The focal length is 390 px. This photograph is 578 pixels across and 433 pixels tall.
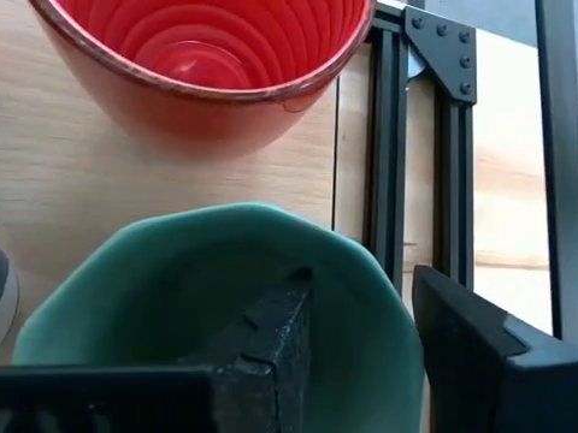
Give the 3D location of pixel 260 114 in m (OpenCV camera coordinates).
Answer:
(-0.007, -0.025, 0.099)

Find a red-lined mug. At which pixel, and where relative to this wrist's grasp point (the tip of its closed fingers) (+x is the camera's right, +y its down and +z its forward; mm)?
[204,60], offset (-61, -92, 81)

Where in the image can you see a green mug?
(178, 277)

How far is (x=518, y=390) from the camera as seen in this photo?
0.177ft

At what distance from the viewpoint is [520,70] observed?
310mm

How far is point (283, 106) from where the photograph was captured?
99 millimetres

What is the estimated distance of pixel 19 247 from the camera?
0.170 metres

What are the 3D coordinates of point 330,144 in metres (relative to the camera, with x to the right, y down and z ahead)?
(0.023, -0.039, 0.209)

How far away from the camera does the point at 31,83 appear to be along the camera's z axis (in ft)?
0.587

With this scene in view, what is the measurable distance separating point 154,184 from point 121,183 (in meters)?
0.014

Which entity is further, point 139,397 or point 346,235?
point 346,235

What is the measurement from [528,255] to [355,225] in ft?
0.492

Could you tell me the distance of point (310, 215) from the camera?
0.202 metres

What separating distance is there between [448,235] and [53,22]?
238 millimetres

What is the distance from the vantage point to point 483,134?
0.950 feet

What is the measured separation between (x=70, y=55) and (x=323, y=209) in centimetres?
13.3

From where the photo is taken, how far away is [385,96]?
0.836 feet

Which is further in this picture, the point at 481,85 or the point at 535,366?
the point at 481,85

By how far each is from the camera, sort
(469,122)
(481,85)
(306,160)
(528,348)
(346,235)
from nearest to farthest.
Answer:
(528,348), (306,160), (346,235), (469,122), (481,85)
